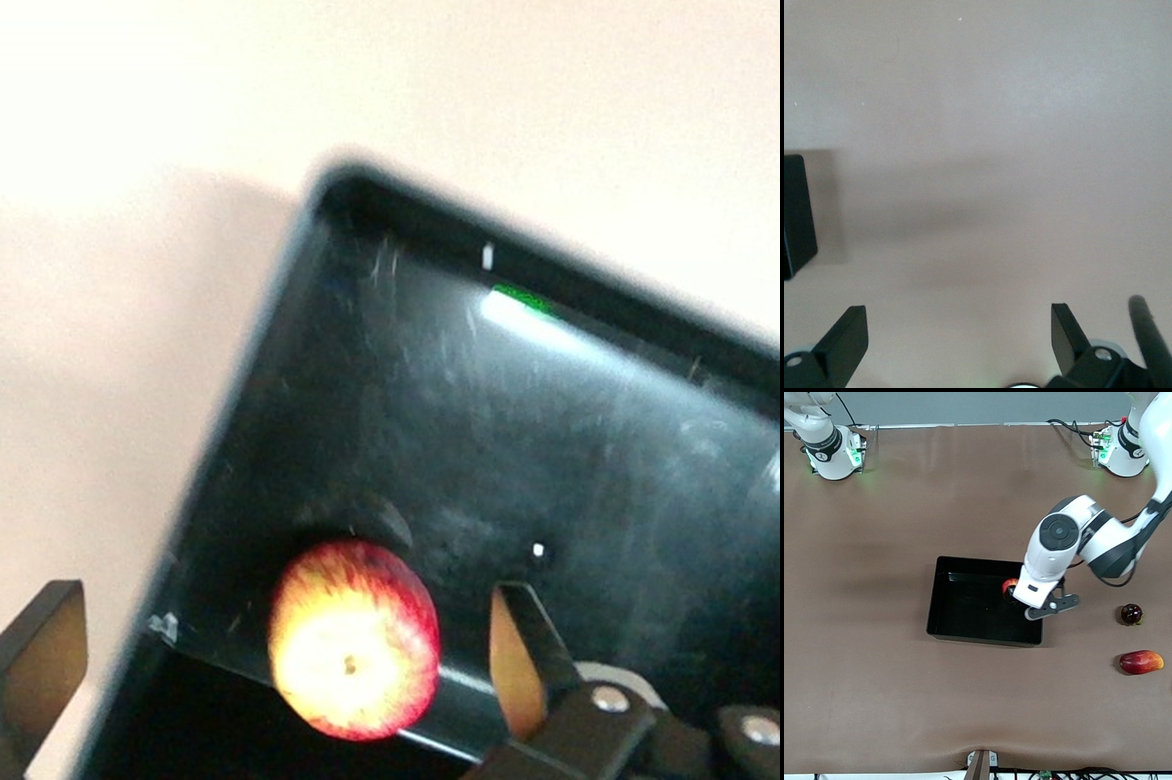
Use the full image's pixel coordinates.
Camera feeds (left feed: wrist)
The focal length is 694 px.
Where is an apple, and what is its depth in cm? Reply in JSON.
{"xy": [352, 641], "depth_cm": 26.1}
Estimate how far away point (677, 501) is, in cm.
32.3
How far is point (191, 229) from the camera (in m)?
0.31
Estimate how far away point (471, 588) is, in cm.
32.8
